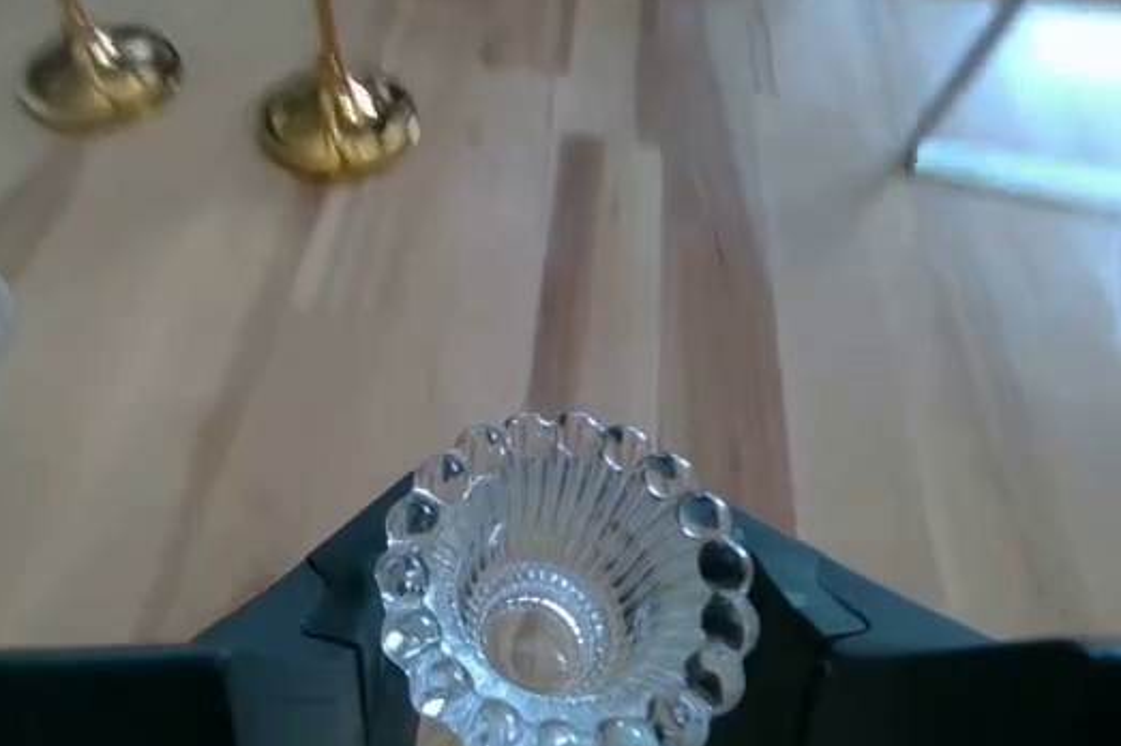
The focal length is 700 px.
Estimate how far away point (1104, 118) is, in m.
0.341
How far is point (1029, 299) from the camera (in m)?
0.274
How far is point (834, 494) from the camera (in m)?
0.222
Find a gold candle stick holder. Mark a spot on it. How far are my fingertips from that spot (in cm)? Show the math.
Where the fingertips would meet: pixel (554, 499), depth ≈ 10.9 cm
Gold candle stick holder: pixel (101, 76), depth ≈ 28.7 cm
Ahead = object depth - fingertip depth = 28.7 - 10.9 = 17.8 cm
Right of the fingertips ≈ -17.1 cm
Down from the fingertips ≈ -14.6 cm
Total distance = sqrt(ahead^2 + right^2 + down^2) = sqrt(17.8^2 + (-17.1)^2 + (-14.6)^2) = 28.7 cm
